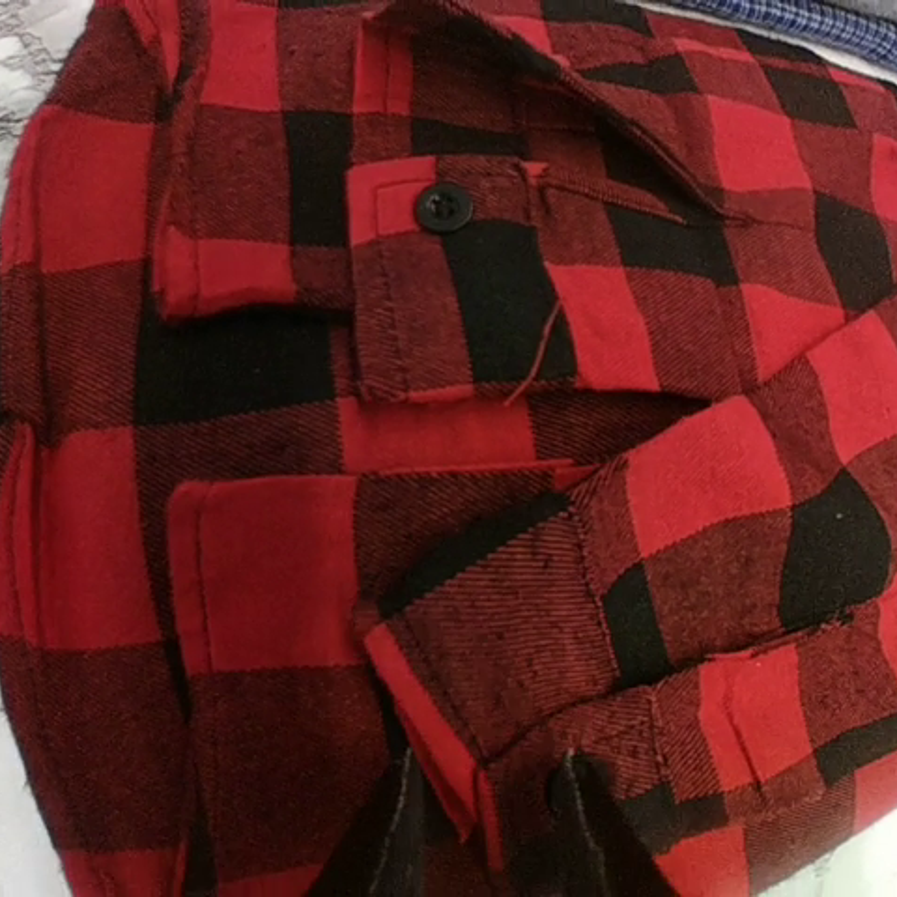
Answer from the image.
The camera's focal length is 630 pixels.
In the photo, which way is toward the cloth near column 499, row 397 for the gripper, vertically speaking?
Up

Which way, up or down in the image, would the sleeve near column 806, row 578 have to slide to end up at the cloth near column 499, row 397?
Up

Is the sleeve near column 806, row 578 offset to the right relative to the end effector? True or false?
True

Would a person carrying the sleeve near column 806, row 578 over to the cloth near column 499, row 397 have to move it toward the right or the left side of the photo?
Left

